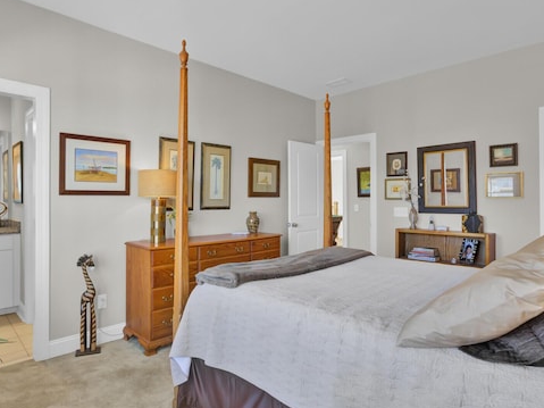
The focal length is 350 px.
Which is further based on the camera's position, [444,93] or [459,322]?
[444,93]

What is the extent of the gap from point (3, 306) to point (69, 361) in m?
1.61

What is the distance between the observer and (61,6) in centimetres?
259

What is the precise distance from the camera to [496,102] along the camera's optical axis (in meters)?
3.71

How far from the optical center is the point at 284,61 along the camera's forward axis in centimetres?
377

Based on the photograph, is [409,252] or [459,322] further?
[409,252]

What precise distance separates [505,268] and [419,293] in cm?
63

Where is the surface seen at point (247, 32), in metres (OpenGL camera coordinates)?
(-0.23, 1.53, -3.10)

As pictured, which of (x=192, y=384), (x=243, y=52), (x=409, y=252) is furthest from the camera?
(x=409, y=252)

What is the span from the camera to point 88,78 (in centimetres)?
287

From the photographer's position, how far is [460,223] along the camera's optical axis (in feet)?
12.9

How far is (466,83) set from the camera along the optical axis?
3.87 metres

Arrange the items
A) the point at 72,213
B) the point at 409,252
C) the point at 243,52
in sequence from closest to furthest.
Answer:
the point at 72,213 → the point at 243,52 → the point at 409,252

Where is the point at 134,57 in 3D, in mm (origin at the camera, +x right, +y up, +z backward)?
(-1290, 1370, -3160)

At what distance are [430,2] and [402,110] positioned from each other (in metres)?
1.70

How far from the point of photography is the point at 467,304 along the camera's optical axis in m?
1.07

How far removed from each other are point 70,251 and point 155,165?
1.08 meters

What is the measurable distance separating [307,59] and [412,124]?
4.93 ft

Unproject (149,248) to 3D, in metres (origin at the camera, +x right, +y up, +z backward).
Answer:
(-0.98, -0.35, -2.71)

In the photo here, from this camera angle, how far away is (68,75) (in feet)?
9.04

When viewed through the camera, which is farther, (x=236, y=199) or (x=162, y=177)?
(x=236, y=199)

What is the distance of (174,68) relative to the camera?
3439 millimetres

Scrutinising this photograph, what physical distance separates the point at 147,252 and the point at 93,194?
28.4 inches
